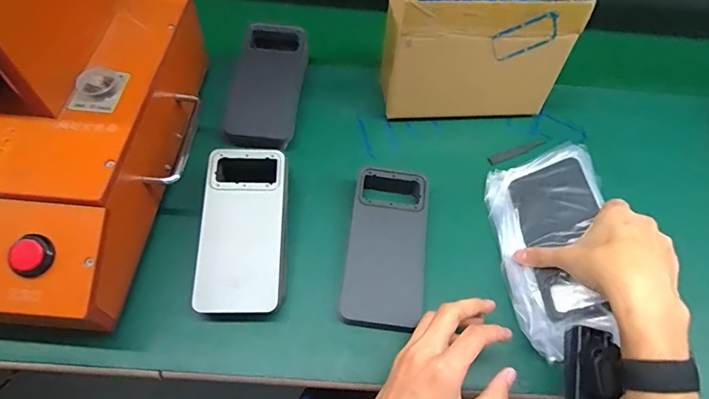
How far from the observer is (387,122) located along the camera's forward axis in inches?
21.04

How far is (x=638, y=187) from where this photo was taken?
1.649ft

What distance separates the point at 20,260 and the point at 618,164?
0.597 metres

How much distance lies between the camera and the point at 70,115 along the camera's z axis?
14.65 inches

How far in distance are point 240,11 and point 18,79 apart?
35.1cm

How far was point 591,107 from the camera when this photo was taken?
54.7 cm

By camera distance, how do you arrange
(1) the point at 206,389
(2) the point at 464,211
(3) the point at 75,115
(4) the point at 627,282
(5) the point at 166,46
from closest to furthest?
(4) the point at 627,282, (3) the point at 75,115, (5) the point at 166,46, (2) the point at 464,211, (1) the point at 206,389

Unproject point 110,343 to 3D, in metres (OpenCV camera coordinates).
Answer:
(-0.214, 0.126, 0.383)

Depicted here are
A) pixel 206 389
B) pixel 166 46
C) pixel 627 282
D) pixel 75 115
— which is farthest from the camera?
pixel 206 389

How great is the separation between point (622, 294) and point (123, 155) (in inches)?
15.81

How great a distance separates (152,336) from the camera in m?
0.388

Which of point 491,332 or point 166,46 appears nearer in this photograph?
point 491,332

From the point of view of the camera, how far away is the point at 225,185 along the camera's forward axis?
423 millimetres

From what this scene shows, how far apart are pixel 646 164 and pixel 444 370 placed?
0.384 metres

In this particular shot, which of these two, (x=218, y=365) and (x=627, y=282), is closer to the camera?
(x=627, y=282)

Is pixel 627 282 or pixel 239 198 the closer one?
pixel 627 282

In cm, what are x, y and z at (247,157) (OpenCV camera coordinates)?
(-10.7, -4.3, 43.7)

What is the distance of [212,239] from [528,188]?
0.324 metres

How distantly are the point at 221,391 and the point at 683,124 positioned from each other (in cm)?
108.7

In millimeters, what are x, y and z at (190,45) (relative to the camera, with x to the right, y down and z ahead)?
(-182, -171, 483)

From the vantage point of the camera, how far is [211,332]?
1.280 ft

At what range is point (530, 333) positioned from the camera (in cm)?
38.6

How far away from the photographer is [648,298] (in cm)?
31.1
